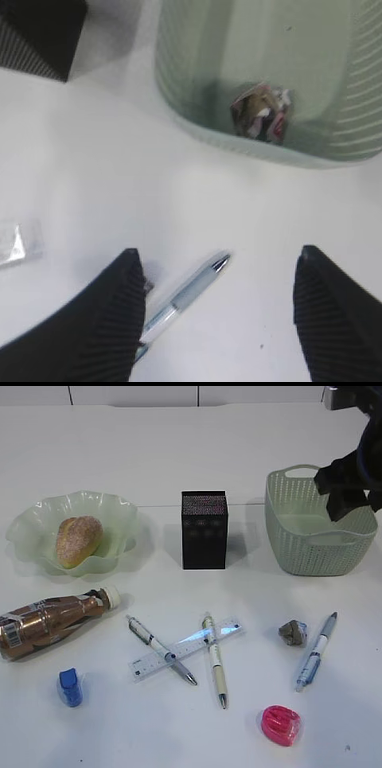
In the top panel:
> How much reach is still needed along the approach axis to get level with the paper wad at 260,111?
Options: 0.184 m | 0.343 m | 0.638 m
0.184 m
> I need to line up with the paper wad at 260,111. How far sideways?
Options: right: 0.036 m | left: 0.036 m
right: 0.036 m
